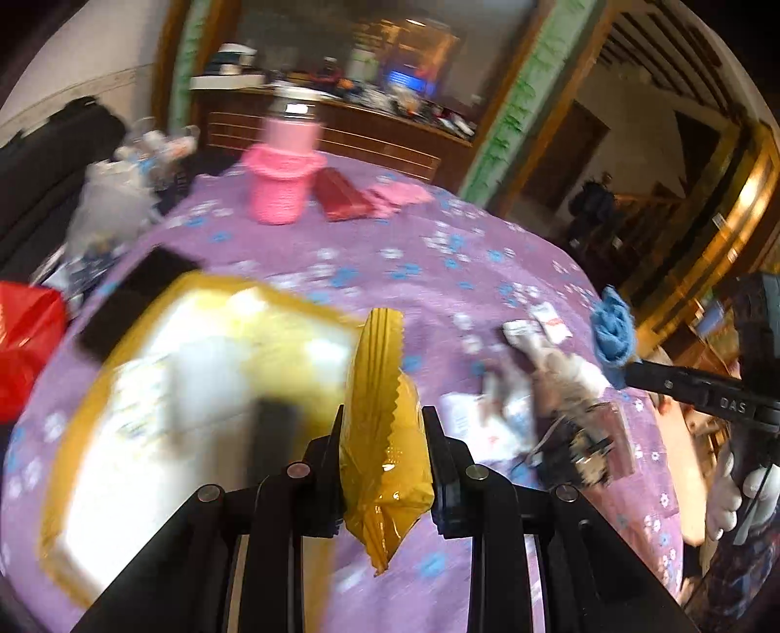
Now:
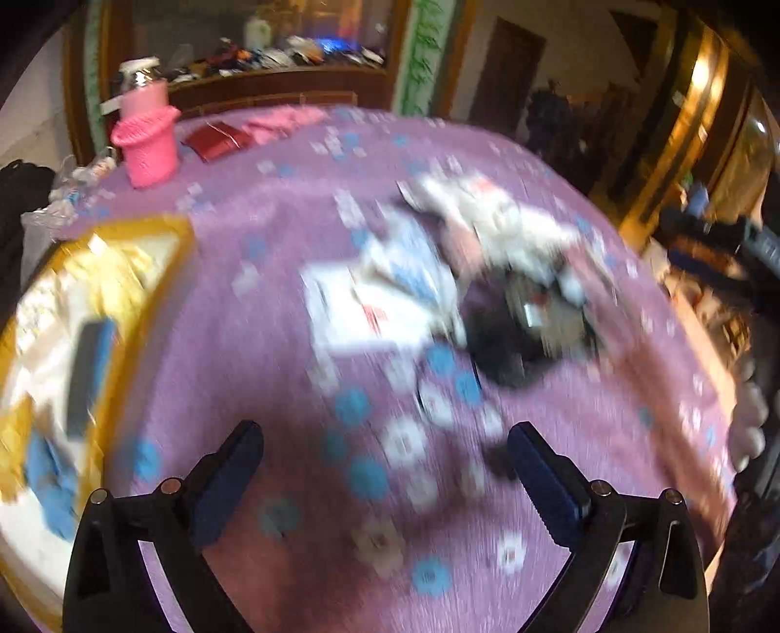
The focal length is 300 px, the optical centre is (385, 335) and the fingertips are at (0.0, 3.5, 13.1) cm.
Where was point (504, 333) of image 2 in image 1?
[562, 465]
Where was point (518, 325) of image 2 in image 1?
[571, 461]
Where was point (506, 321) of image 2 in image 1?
[565, 458]
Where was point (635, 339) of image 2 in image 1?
[629, 468]
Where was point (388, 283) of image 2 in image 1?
[503, 419]
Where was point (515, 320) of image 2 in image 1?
[570, 458]
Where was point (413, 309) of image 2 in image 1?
[512, 438]
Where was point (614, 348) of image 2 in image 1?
[615, 475]
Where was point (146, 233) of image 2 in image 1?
[314, 313]
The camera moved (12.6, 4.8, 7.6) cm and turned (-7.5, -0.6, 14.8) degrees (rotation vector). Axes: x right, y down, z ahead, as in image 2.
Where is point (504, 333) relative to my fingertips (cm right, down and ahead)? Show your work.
Same point in image 1: (562, 465)
Lens distortion: too large to triangulate
Depth ≈ 15.5 cm
Right of the camera ≈ 6.5 cm
Down from the camera ≈ -0.1 cm
From the fingertips = (right, down, depth) - fingertips = (6.5, -0.1, 15.5) - (0.0, 3.5, 13.1) = (6.5, -3.6, 2.4) cm
Would closing now pinch that exact spot? no
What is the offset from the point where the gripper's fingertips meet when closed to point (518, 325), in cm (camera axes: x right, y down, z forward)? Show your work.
Same point in image 1: (571, 461)
Lens distortion: too large to triangulate
Depth ≈ 14.5 cm
Right of the camera ≈ 6.9 cm
Down from the camera ≈ -0.5 cm
From the fingertips = (right, down, depth) - fingertips = (6.9, -0.5, 14.5) - (0.0, 3.5, 13.1) = (6.9, -4.0, 1.4) cm
Would closing now pinch that exact spot? no
